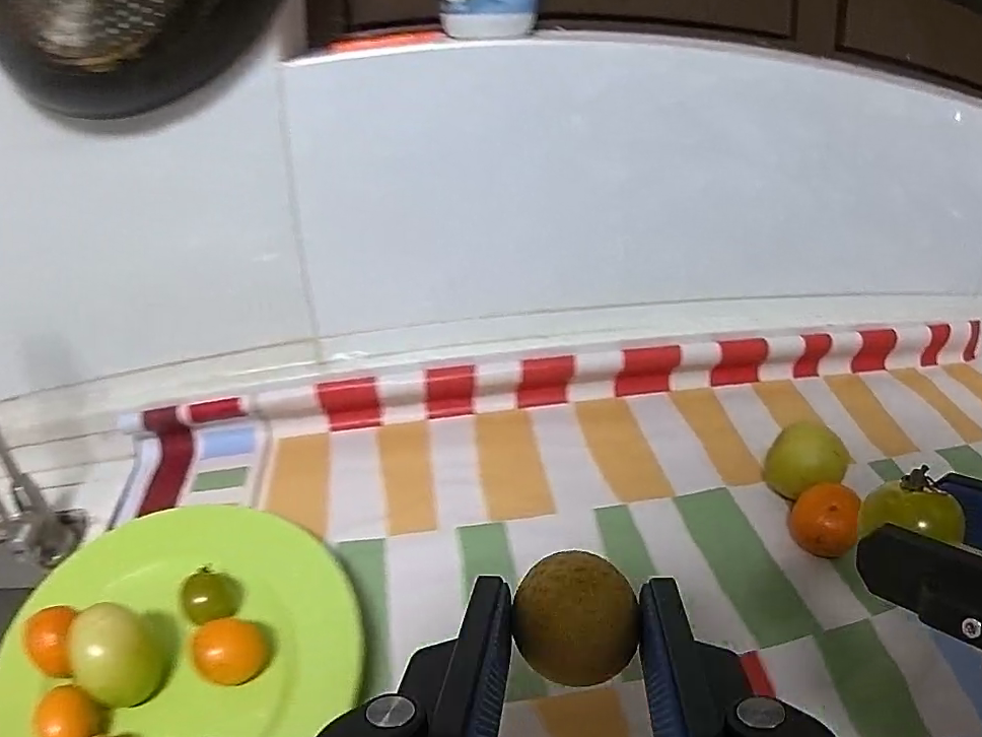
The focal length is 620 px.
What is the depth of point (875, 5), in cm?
38.4
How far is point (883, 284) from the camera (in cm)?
47.8
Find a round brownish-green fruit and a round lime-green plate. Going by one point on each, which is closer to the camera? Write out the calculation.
Round brownish-green fruit: at (577, 631), depth ≈ 11.0 cm
Round lime-green plate: at (308, 560), depth ≈ 29.0 cm
Compare the depths: 11.0 < 29.0
Closer: round brownish-green fruit
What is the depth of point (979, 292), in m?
0.509
